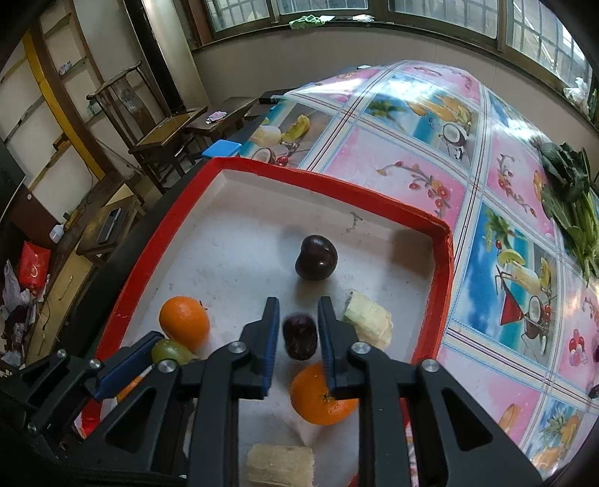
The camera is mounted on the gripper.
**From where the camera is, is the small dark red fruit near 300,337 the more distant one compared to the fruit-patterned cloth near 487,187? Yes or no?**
No

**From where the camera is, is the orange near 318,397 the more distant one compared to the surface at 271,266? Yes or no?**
No

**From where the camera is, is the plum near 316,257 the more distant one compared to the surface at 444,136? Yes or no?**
No

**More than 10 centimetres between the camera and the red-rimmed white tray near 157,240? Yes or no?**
Yes

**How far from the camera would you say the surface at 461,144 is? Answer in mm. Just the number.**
173

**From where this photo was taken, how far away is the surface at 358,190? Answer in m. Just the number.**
0.143

